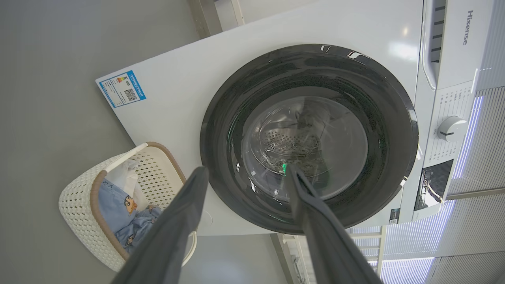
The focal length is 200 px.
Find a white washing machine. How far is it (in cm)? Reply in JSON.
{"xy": [300, 90], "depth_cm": 38.4}
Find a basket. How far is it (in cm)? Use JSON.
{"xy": [162, 180], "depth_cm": 51.1}
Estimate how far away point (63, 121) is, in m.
0.38
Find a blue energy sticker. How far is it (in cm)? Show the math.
Location: (123, 92)
Edge pixels: (116, 75), (127, 103)
Apparent size = sqrt((127 - 116)**2 + (103 - 75)**2) = 30 px
Physical size ~ 6.5 cm
Depth = focal length * physical size / apparent size = 200 * 6.5 / 30 = 43.3 cm
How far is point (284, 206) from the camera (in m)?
0.52
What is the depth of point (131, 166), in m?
0.47
